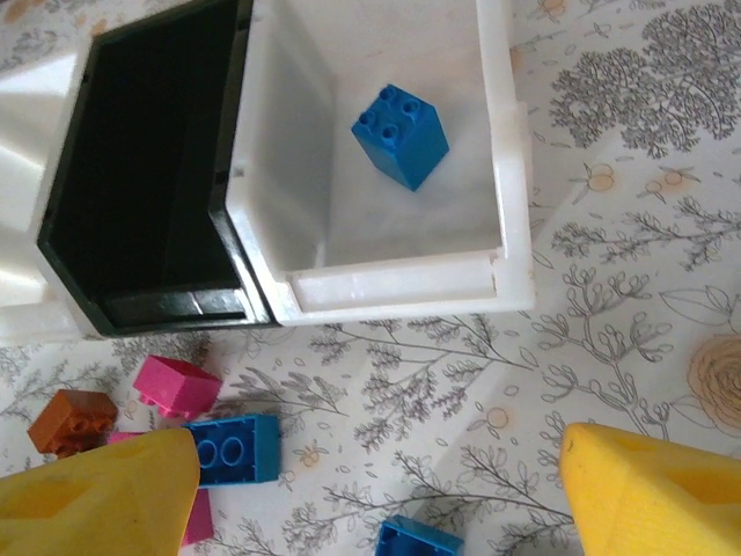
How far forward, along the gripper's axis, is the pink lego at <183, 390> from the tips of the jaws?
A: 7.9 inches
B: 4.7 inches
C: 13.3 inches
B
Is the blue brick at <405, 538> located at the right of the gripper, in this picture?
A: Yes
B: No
A
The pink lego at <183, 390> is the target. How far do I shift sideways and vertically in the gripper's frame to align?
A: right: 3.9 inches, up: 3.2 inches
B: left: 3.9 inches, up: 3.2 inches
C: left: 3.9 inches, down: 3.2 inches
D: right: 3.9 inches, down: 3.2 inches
C
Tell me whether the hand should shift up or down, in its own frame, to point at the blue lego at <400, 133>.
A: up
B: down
A
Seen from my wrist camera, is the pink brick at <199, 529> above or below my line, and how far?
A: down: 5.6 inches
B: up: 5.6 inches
A
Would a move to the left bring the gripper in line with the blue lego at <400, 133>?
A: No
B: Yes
A
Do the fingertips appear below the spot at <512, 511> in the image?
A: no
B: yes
A
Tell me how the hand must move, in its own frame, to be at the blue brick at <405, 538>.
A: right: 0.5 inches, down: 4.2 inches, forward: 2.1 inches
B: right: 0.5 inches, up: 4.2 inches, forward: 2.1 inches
A
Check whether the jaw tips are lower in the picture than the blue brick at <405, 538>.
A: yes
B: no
B
